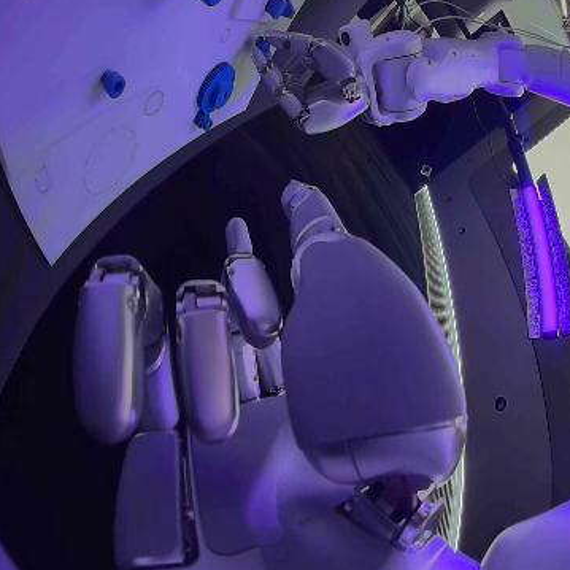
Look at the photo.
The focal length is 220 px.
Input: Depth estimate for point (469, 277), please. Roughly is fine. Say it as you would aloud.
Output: One hundred fifty-one centimetres.
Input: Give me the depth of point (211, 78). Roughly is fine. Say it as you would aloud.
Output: Twenty centimetres.
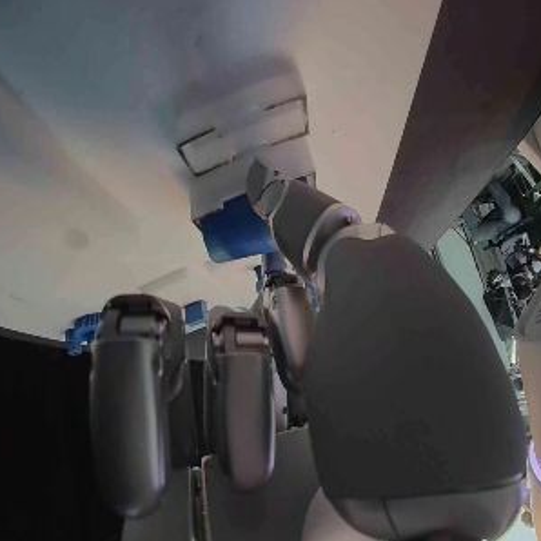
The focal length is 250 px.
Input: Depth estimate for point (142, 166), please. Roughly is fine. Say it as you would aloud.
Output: Eleven centimetres.
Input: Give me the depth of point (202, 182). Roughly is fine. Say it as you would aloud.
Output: Eleven centimetres.
